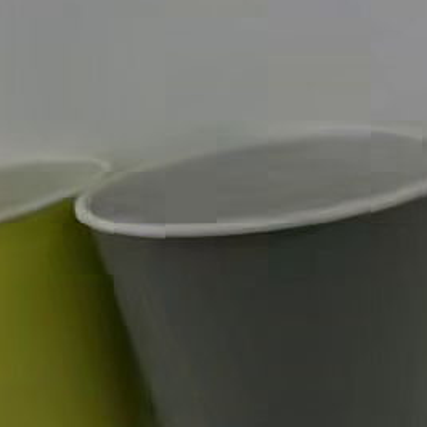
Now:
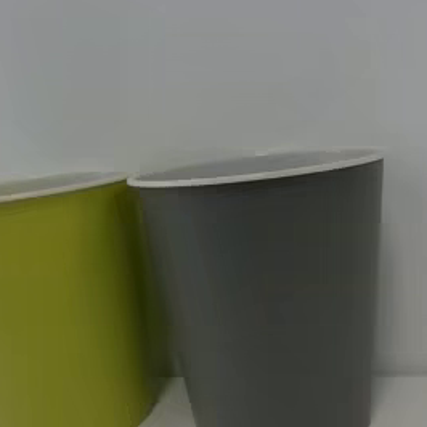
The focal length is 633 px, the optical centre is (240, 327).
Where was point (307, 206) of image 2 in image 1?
[343, 262]
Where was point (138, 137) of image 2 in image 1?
[118, 112]
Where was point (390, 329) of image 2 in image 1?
out of view
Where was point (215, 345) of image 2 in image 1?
out of view
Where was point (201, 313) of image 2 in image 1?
[187, 402]
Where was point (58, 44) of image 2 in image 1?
out of view
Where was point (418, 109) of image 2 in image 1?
out of view
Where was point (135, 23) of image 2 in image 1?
out of view
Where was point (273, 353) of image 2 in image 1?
out of view
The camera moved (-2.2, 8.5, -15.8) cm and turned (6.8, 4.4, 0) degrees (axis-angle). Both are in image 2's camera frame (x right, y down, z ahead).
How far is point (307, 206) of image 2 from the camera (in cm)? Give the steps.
Same point in image 1: (343, 262)
Lens distortion: small
With the camera's turn undone = (343, 262) rotated by (-6.8, -4.4, 0) degrees = (293, 338)
Parallax in y = 338 − 206 = 132 px
Pixels from centre = 338 − 327 = 11 px
Depth = (focal length × move down − pixels from centre × move ahead) / parallax = (633 × 8.5 − 11 × (-15.8)) / 132 = (5380.5 − (-173.8)) / 132 = 5554.3 / 132 = 42.1 cm
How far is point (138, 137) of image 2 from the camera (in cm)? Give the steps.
Same point in image 1: (118, 112)
Lens distortion: small
With the camera's turn undone = (118, 112) rotated by (-6.8, -4.4, 0) degrees = (72, 190)
Parallax in x = 72 − 138 = -66 px
Pixels from centre = 72 − 240 = -168 px
Depth = (focal length × move right − pixels from centre × move ahead) / parallax = (633 × (-2.2) − (-168) × (-15.8)) / (-66) = (-1392.6 − 2654.4) / (-66) = -4047 / (-66) = 61.3 cm
